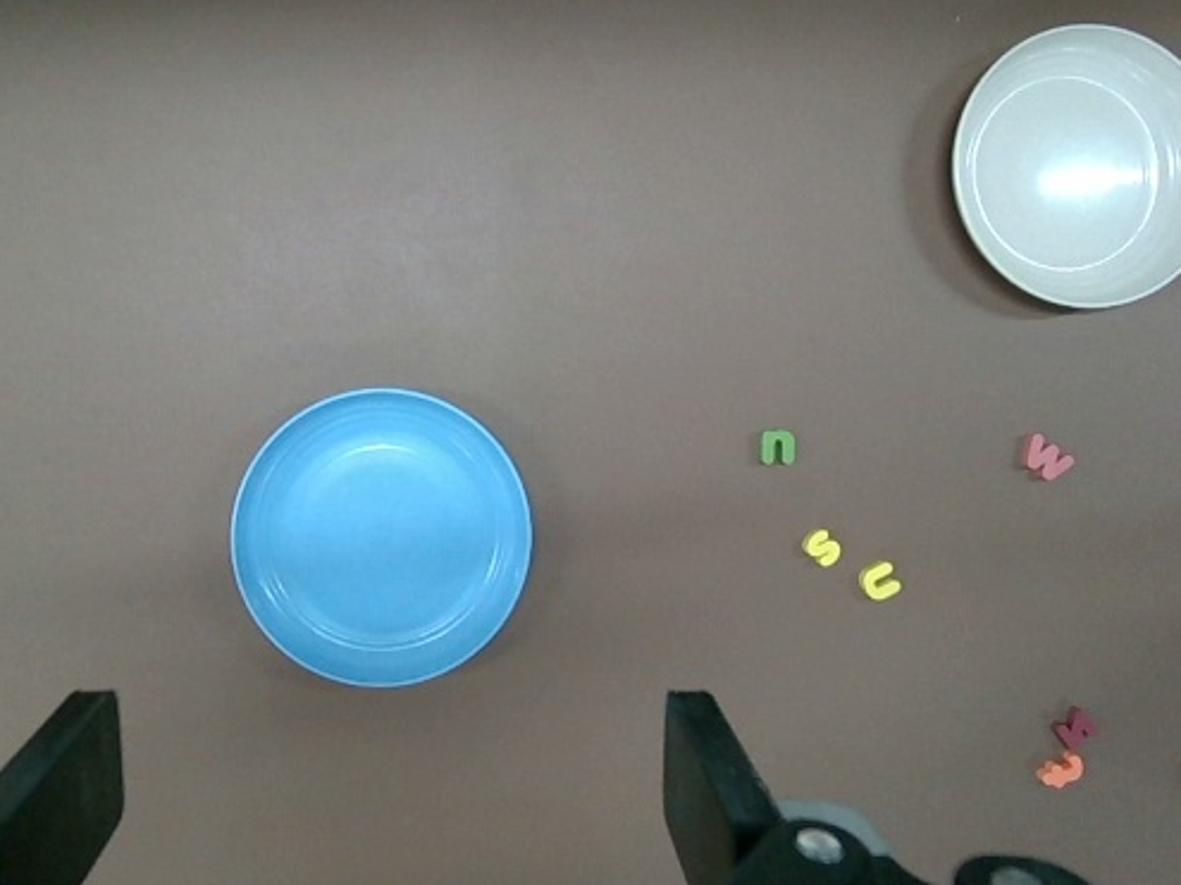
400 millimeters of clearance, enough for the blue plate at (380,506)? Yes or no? Yes.
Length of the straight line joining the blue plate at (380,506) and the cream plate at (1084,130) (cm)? 56.6 centimeters.
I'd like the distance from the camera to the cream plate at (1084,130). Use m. 0.654 meters.
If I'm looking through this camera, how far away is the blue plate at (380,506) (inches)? 24.8 inches.
